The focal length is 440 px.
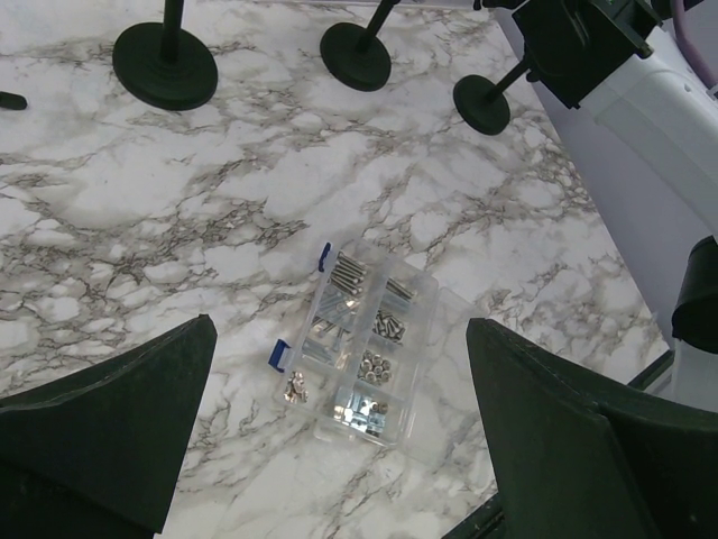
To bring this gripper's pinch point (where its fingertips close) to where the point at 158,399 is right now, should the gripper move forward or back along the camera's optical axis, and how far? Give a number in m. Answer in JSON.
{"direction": "back", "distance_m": 0.041}

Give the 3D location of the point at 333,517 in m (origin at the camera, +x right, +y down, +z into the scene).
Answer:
(-0.028, 0.238, 0.429)

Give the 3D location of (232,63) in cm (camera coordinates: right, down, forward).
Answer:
(-16.1, -26.4, 54.4)

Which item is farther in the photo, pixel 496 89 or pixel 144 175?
pixel 496 89

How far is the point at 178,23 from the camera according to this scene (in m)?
0.444

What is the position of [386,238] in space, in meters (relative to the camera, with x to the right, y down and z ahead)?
(0.031, -0.046, 0.563)

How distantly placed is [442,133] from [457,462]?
46.5cm

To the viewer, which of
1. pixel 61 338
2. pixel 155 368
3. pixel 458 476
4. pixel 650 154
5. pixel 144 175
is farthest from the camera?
pixel 458 476

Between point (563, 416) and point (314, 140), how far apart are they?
0.529 metres

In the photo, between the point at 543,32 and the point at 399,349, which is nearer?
the point at 543,32

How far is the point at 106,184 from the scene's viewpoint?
433 mm

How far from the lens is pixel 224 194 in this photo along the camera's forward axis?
485 millimetres

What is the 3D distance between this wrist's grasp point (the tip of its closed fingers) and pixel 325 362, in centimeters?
32.9

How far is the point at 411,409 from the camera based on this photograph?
1.641ft

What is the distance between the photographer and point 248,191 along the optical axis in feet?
1.637

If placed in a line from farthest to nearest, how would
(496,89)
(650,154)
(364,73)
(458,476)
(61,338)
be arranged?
(496,89), (364,73), (458,476), (61,338), (650,154)

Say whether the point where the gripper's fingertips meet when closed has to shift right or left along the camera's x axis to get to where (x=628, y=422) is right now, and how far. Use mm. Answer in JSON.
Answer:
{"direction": "right", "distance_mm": 45}

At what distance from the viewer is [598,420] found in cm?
7.0

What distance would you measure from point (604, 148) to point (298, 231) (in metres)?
0.610

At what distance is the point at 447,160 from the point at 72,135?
1.558 feet

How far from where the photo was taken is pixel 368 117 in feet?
2.019

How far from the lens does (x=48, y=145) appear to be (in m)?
0.421

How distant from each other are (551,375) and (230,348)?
38.7 cm

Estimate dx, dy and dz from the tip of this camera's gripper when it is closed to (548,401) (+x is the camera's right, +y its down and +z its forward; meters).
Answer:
(0.044, 0.007, -0.062)

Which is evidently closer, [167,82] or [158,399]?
[158,399]

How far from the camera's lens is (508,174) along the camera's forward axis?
0.712 metres

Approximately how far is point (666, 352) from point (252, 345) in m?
0.716
